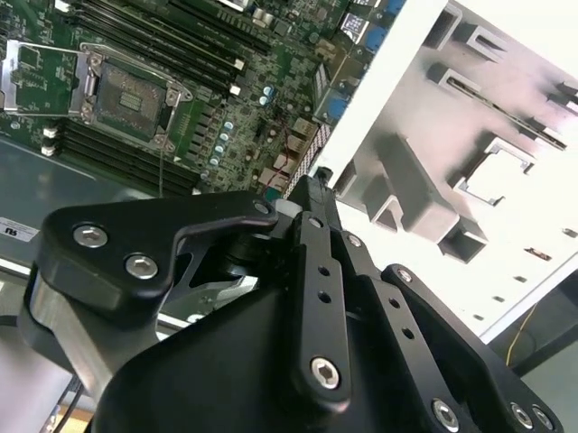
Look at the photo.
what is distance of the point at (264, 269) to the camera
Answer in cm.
11.3cm.

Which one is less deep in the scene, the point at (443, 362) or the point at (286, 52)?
The point at (443, 362).

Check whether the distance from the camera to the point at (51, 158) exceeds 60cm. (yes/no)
No.

